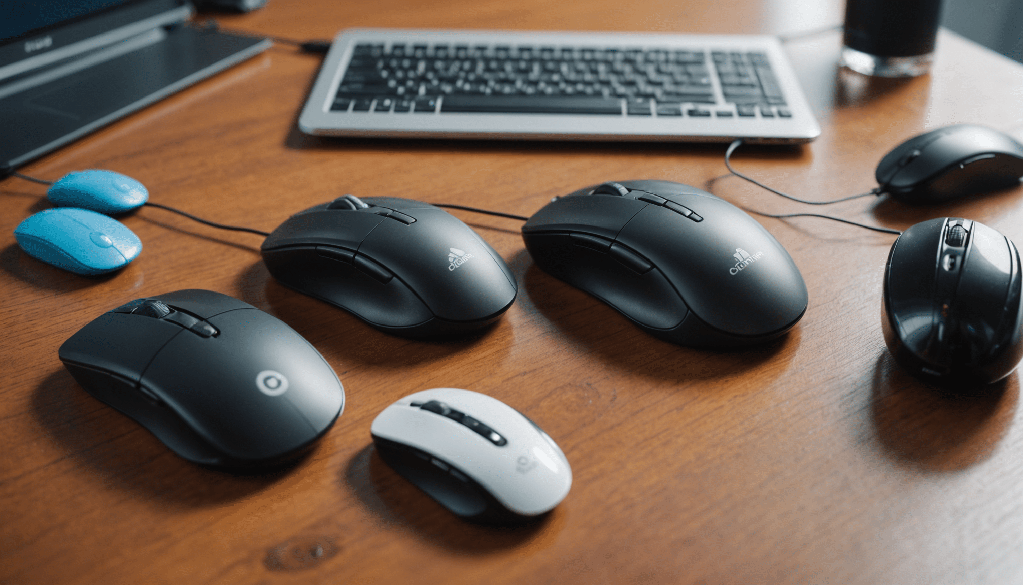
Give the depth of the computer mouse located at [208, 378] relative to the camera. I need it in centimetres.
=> Close to 33.4 cm.
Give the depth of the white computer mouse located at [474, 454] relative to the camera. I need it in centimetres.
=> Close to 31.6 cm.
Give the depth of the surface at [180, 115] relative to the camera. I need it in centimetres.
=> Close to 56.4 cm.
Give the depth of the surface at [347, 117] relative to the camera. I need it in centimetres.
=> Close to 53.0 cm.
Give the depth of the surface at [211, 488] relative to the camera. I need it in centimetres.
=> Close to 33.0 cm.
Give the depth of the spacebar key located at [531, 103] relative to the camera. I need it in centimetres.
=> Close to 53.3 cm.
